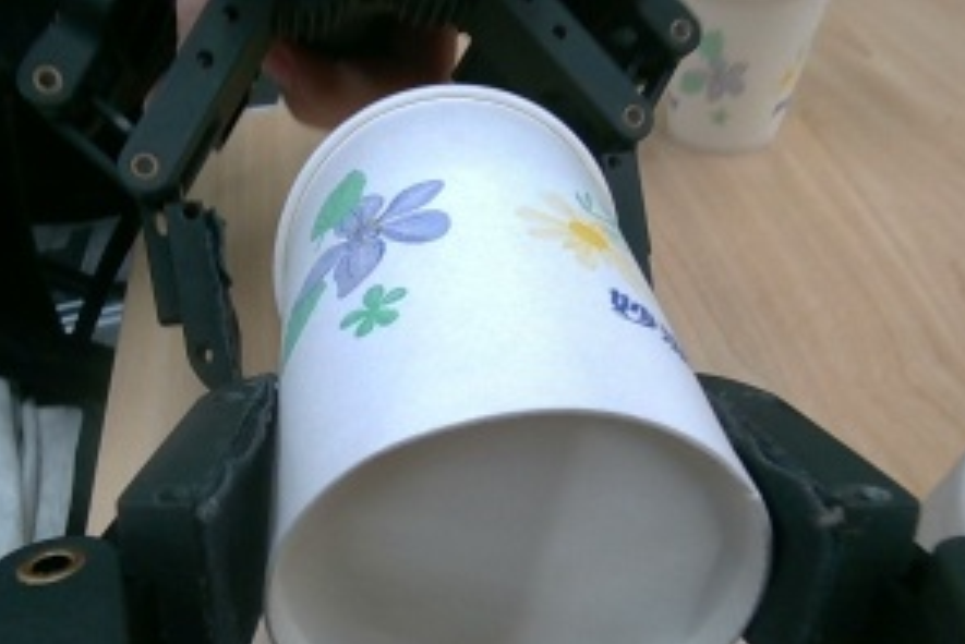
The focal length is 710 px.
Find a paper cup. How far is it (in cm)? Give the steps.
Pixel: (518, 544)
Opposite edges: (281, 411), (713, 423)
Apparent size = √((713 − 281)² + (423 − 411)²) = 432 px
Actual size ≈ 4.7 cm
Distance = focal length × actual size ÷ apparent size = 710 × 4.7 ÷ 432 = 7.7 cm
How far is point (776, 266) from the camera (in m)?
0.294
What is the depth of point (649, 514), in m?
0.073
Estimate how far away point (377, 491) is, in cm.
7.1
